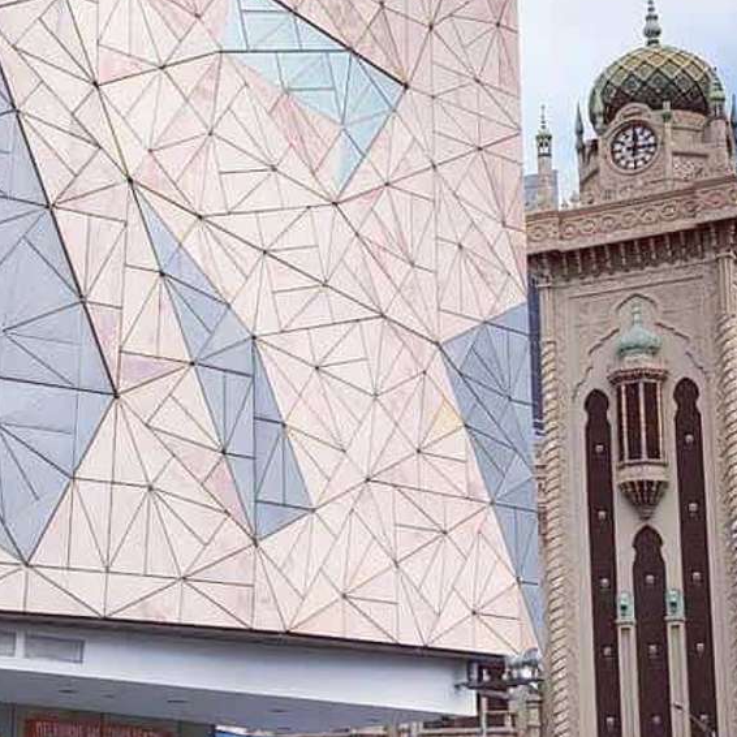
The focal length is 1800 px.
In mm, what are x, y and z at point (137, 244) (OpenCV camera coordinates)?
(-4057, -2191, 31575)

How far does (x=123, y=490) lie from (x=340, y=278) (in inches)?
282

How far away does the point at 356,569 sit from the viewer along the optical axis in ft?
110

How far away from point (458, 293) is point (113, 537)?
35.9 ft

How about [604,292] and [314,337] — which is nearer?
[314,337]

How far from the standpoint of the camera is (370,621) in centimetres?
3359

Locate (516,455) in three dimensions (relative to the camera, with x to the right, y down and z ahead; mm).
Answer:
(3037, 1804, 37976)

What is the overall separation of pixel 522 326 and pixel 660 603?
40193 millimetres

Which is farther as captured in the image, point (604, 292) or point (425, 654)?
point (604, 292)

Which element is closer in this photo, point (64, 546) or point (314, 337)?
point (64, 546)

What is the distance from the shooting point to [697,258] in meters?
80.4

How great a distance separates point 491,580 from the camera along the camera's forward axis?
119 ft

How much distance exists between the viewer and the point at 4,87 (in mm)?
30084

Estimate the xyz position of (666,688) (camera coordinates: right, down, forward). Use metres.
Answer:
(12.21, 13.23, 76.03)

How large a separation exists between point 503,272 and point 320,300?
591cm

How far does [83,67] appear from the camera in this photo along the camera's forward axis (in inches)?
1242

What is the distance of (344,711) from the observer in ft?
116

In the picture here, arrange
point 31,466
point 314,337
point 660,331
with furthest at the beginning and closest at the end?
point 660,331 → point 314,337 → point 31,466

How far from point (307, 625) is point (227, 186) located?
8.23m

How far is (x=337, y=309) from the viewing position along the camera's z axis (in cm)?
3492

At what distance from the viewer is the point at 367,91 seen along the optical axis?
36975 mm

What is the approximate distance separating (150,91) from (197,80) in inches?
49.7

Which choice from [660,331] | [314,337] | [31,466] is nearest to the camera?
[31,466]
